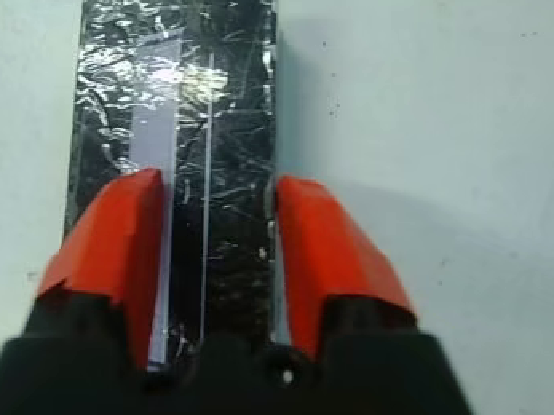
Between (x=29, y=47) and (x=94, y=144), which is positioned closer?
(x=94, y=144)

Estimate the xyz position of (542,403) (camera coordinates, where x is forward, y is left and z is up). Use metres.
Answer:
(0.132, -0.069, -0.051)

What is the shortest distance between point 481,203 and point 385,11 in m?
0.065

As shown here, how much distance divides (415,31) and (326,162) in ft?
0.161

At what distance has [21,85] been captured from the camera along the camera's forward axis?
0.154 m

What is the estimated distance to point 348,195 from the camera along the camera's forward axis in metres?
0.145

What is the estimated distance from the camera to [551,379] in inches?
5.26

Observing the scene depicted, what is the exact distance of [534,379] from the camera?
13.4 cm

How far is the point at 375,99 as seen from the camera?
0.151 metres

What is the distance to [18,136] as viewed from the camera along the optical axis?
150 millimetres

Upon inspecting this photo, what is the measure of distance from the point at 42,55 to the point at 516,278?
16.1 centimetres

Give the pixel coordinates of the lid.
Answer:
(178, 82)

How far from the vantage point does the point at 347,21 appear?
156 millimetres

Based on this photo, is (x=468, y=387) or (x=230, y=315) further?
(x=468, y=387)

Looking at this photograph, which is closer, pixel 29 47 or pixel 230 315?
pixel 230 315

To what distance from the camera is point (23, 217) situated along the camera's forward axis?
0.144 m

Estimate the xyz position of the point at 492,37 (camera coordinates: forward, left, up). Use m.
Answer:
(0.154, -0.064, 0.050)

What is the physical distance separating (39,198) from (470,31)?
142 millimetres
